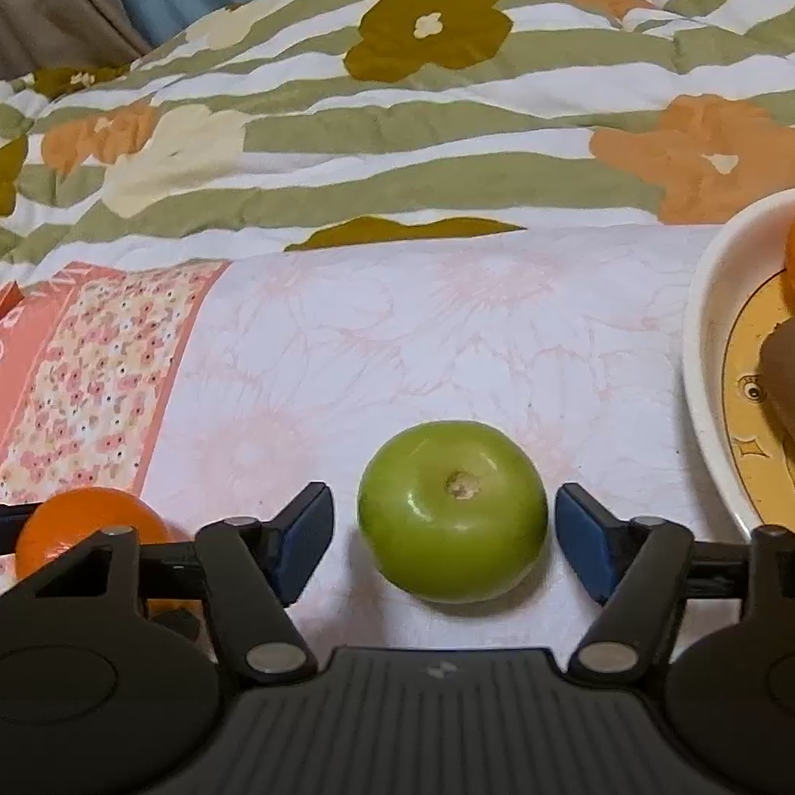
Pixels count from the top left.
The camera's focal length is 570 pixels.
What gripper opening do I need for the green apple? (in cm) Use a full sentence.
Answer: In reality, the green apple is 5.1 cm wide.
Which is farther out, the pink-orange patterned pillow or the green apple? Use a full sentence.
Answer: Of the pink-orange patterned pillow and the green apple, the camera is farther from the pink-orange patterned pillow.
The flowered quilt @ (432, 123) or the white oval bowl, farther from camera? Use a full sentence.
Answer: From the camera's viewpoint, the farther of the flowered quilt and the white oval bowl is the flowered quilt.
